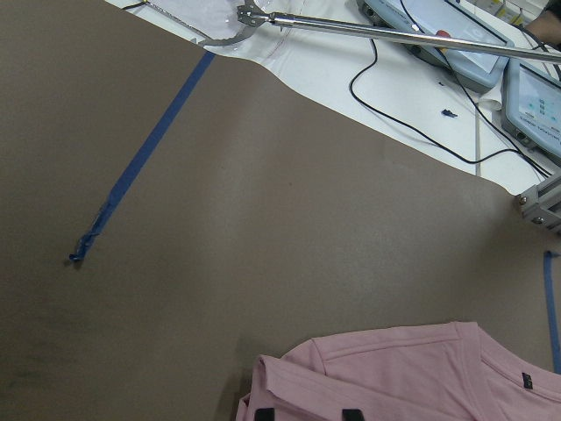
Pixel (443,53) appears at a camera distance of 71.8cm.
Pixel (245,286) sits 30.0cm from the camera.
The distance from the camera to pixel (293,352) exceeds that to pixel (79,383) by 5.0cm.
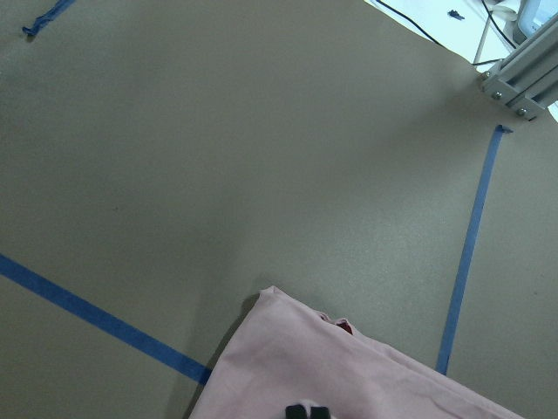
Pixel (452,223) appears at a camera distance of 36.2cm.
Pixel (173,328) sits 26.2cm from the camera.
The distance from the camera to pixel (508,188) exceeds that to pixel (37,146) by 11.8cm.
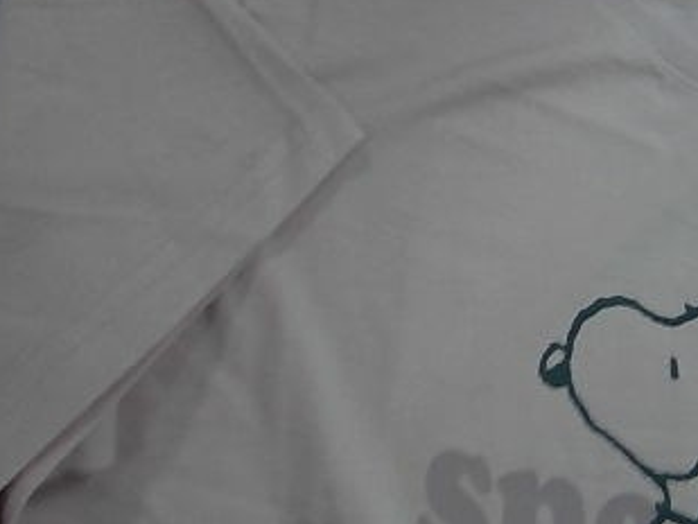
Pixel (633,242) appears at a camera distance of 39.0cm.
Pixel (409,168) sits 34.7cm from the camera.
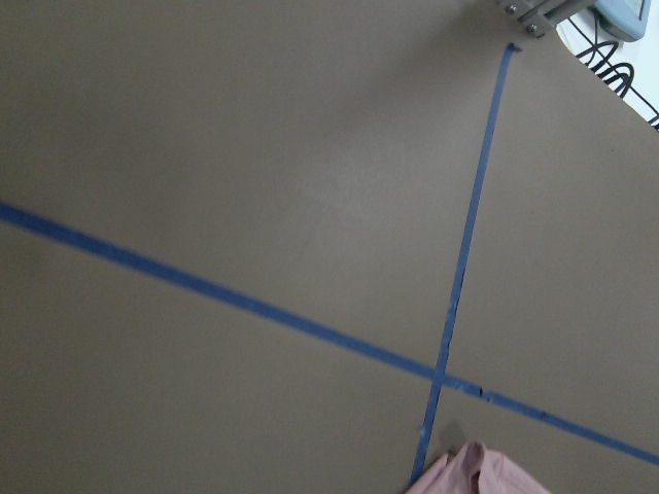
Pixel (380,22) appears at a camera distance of 40.1cm.
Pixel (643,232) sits 56.1cm from the camera.
